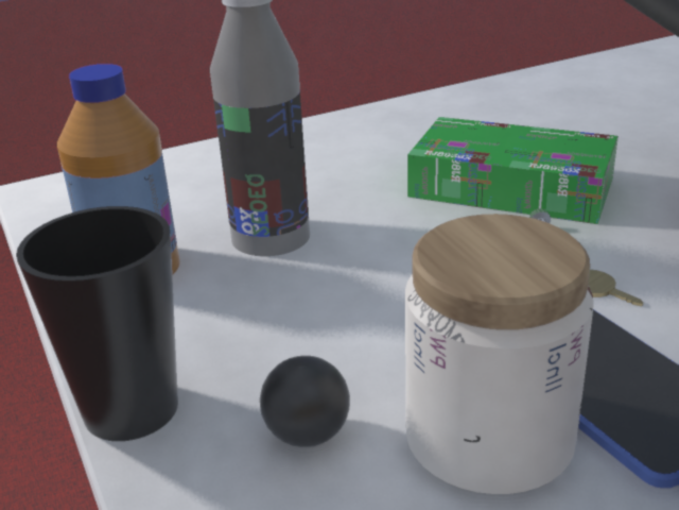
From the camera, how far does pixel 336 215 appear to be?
609 millimetres

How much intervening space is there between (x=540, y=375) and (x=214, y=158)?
432 mm

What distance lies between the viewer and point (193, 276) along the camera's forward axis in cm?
54.4

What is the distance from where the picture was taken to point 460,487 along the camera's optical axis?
1.212 feet

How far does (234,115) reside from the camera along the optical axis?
1.690ft

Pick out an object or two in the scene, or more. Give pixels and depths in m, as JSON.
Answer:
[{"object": "cup", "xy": [108, 315], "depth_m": 0.368}, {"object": "box", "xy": [514, 168], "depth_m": 0.583}, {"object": "ball", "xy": [305, 401], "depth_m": 0.380}, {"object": "jar", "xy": [495, 351], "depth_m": 0.328}]

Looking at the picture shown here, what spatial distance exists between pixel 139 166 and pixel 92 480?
0.617 ft

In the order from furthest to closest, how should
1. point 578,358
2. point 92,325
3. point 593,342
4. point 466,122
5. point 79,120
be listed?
point 466,122 > point 79,120 > point 593,342 > point 92,325 > point 578,358

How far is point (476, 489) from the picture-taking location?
0.367 m

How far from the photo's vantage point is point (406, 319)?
362 millimetres

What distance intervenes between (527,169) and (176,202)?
25.9 cm

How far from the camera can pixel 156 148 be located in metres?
0.508

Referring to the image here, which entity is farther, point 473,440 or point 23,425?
point 23,425

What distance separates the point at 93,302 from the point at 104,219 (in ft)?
0.209

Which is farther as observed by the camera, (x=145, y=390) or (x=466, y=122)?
(x=466, y=122)

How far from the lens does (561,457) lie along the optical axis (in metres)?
0.369

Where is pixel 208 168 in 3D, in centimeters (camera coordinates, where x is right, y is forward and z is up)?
(-10.6, 68.9, 7.0)

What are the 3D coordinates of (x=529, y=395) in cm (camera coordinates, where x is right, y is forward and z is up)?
(7.6, 33.9, -5.6)
